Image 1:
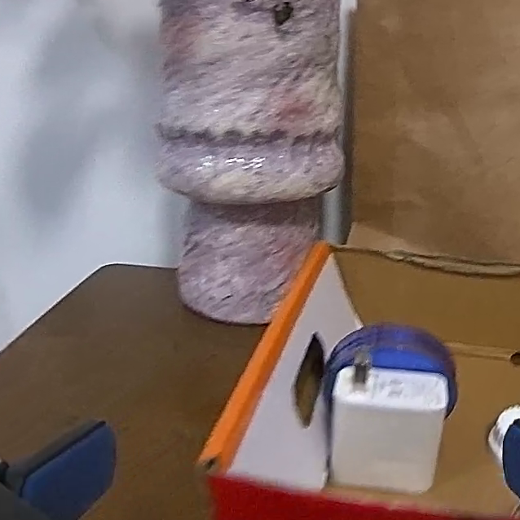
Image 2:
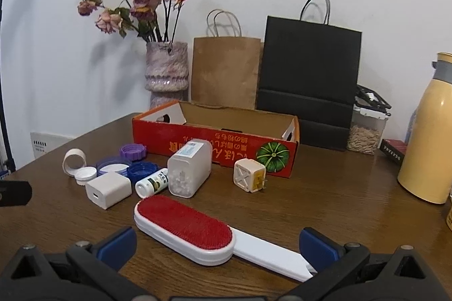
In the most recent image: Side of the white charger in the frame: left.
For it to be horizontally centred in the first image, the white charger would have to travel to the left.
